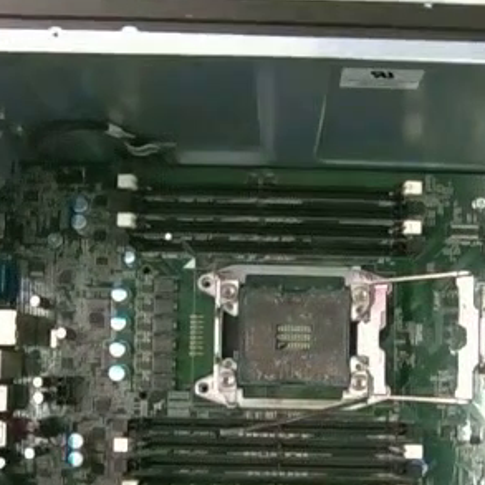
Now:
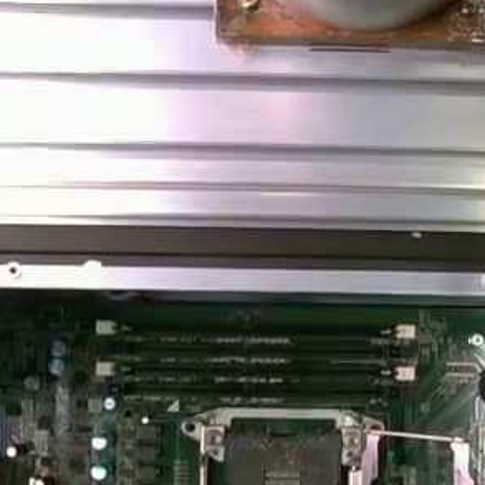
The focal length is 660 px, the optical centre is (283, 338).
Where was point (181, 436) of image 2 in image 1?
[197, 291]
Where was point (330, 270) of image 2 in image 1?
[348, 38]
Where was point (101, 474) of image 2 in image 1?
[121, 324]
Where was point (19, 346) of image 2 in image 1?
[42, 206]
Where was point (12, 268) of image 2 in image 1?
[54, 33]
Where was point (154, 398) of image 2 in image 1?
[172, 255]
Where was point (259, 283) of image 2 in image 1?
[282, 49]
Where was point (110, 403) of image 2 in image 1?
[129, 256]
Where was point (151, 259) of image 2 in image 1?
[183, 26]
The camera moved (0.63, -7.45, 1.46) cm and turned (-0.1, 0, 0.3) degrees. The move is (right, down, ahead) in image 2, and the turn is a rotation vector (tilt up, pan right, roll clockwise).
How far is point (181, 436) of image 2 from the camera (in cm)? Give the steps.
Match in image 1: (197, 291)
Lens distortion: small
With the camera's turn undone = (197, 291) rotated by (0.1, 0, -0.3) degrees = (197, 290)
Parallax in y = 290 - 436 = -146 px
Pixels from centre = 290 - 338 = -48 px
Depth = (focal length * move down - pixels from centre * move ahead) / parallax = (660 * (-7.45) - (-48) * 1.46) / (-146) = (-4917 - (-70.08)) / (-146) = -4846.92 / (-146) = 33.2 cm
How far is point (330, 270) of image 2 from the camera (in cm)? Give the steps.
Match in image 1: (348, 38)
Lens distortion: small
With the camera's turn undone = (348, 38) rotated by (0.1, 0, -0.3) degrees = (346, 36)
Parallax in y = 36 - 270 = -234 px
Pixels from centre = 36 - 338 = -302 px
Depth = (focal length * move down - pixels from centre * move ahead) / parallax = (660 * (-7.45) - (-302) * 1.46) / (-234) = (-4917 - (-440.92)) / (-234) = -4476.08 / (-234) = 19.1 cm
